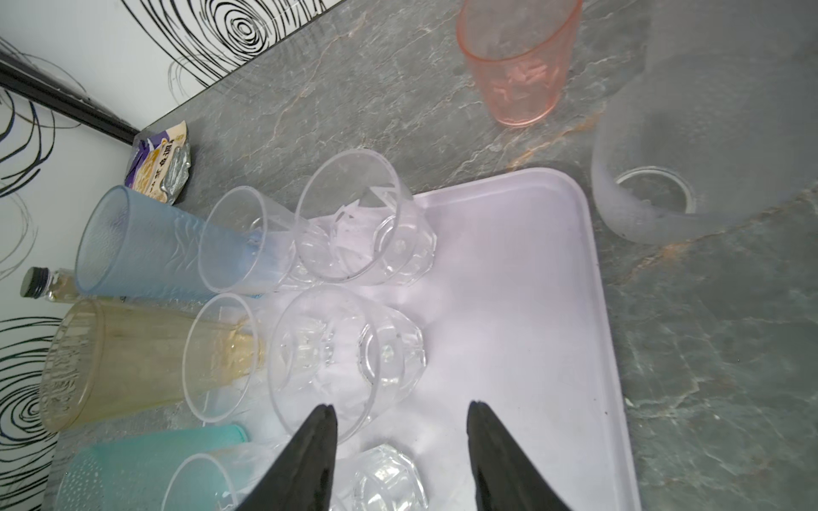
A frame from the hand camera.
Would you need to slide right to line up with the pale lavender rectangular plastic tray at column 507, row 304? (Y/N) Y
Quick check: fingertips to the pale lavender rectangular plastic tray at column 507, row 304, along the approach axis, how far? 0.111 meters
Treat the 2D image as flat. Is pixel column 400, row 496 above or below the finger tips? below
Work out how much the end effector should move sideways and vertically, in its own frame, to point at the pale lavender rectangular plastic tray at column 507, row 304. 0.077 meters right, 0.036 meters down
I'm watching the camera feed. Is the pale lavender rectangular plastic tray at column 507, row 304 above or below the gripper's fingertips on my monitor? above
